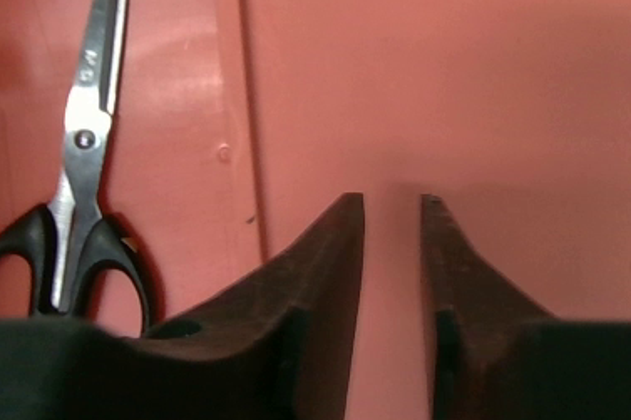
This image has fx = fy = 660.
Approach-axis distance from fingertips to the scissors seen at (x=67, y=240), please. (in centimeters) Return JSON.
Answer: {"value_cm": 3.0}
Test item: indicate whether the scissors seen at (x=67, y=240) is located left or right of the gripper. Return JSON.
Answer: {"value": "left"}
